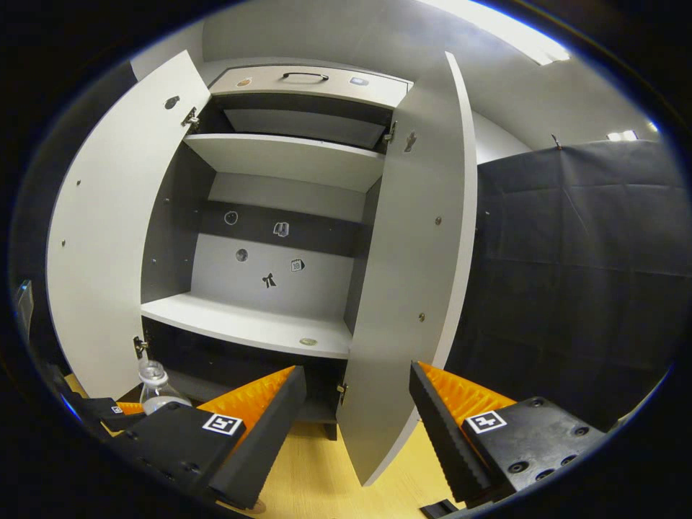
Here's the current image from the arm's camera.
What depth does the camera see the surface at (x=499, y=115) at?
151.3 cm
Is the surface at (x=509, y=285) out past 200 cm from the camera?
No
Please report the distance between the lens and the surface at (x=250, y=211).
62.0 cm
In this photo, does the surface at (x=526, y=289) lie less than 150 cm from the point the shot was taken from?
Yes
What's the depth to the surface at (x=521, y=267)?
80.2 cm
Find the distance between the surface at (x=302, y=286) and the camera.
65.2 cm
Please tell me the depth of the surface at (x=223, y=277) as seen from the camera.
61.2 cm
